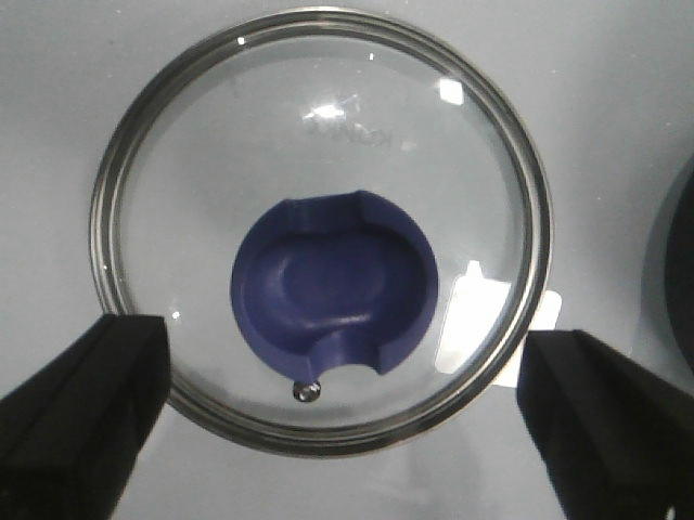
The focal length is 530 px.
[INFO] real distance the point at (123, 153) to the point at (384, 239): 0.106 meters
[INFO] real distance the point at (108, 196) to the point at (669, 432): 0.191 meters
[INFO] real distance the point at (373, 437) to the point at (124, 395): 0.160 meters
[INFO] depth of the point at (384, 239): 0.161 meters
[INFO] farther object (the point at (108, 196) | the point at (669, 432)): the point at (108, 196)
[INFO] depth at the point at (373, 437): 0.226 meters
